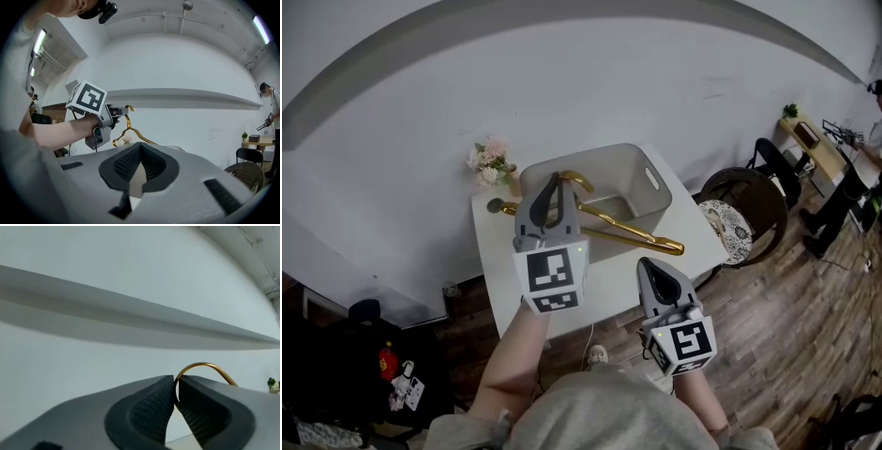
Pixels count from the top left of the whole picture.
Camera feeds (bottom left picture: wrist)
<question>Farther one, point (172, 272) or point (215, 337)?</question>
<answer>Point (215, 337).</answer>
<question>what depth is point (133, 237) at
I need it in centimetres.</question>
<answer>54.5 cm.</answer>
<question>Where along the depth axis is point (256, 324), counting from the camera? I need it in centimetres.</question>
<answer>97.1 cm.</answer>
